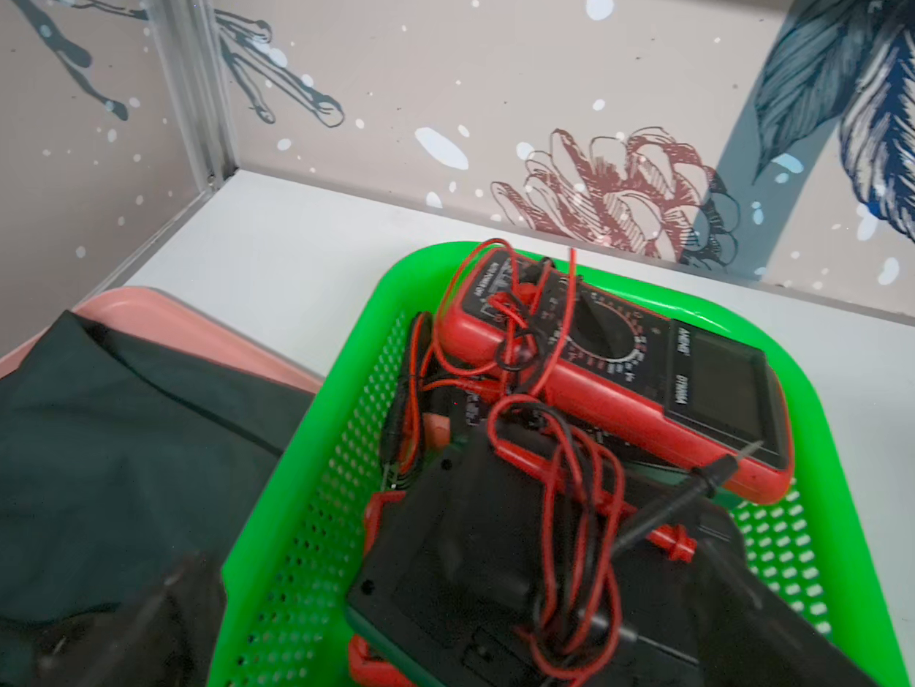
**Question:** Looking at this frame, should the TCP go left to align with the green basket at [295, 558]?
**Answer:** Yes.

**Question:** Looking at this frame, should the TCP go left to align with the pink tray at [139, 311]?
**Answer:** Yes.

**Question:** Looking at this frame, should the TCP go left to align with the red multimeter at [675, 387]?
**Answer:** No.

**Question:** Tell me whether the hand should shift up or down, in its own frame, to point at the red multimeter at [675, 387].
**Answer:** It's down.

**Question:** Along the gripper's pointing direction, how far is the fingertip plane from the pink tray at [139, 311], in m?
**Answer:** 0.284 m in the pointing direction.

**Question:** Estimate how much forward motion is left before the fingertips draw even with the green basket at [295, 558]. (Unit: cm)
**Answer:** 8.3 cm from the fingertips.

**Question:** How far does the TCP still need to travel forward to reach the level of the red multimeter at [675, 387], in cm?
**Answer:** That'd be 14.2 cm.

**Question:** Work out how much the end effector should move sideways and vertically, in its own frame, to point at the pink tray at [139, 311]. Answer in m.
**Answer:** The alignment correction needed for the pink tray at [139, 311] in the tool frame is 0.254 m left and 0.107 m down.

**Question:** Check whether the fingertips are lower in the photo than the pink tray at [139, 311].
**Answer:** Yes.

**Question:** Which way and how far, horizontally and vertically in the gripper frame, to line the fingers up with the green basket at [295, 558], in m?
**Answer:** It's 0.071 m left and 0.112 m down in the gripper's frame.

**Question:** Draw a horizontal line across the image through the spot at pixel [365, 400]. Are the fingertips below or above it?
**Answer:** In the image, the fingertips are below the spot at pixel [365, 400].

